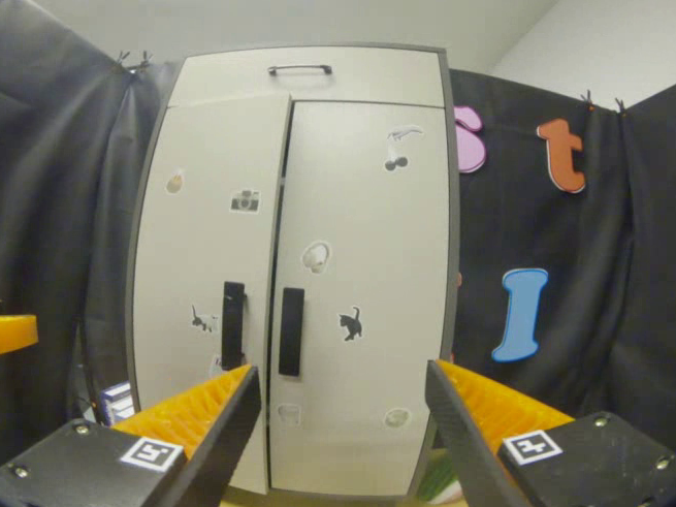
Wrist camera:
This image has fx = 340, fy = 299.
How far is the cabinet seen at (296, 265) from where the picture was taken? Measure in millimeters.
Around 459 millimeters
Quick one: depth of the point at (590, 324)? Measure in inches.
Around 31.3 inches
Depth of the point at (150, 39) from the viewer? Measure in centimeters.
Around 161.4 centimeters
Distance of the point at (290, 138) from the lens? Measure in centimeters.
Around 48.3 centimeters
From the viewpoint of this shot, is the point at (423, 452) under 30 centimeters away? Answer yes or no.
No
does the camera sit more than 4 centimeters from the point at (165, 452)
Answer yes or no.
Yes
